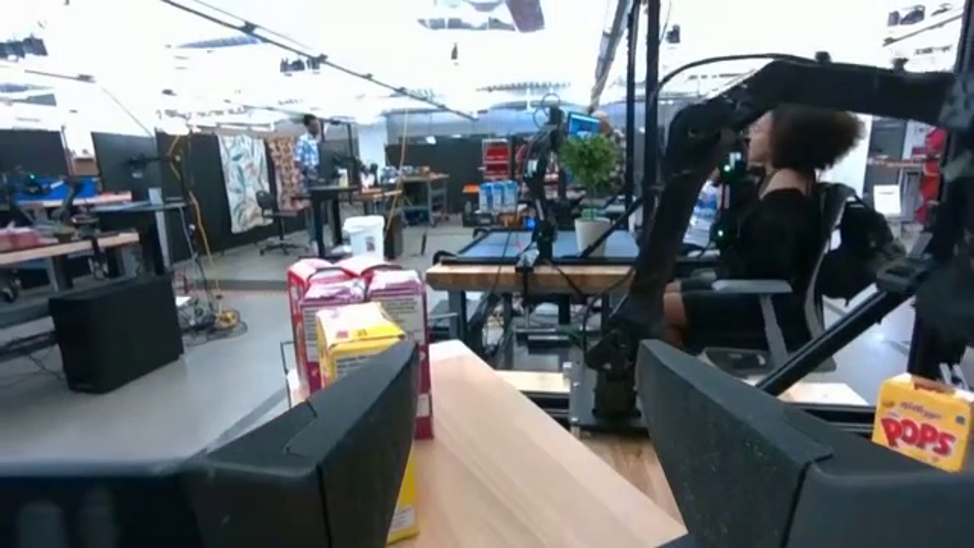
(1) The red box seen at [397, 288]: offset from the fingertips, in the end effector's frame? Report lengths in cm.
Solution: 7.8 left / 7.3 down / 23.5 forward
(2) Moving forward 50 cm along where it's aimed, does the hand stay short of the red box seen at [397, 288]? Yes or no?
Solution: No.
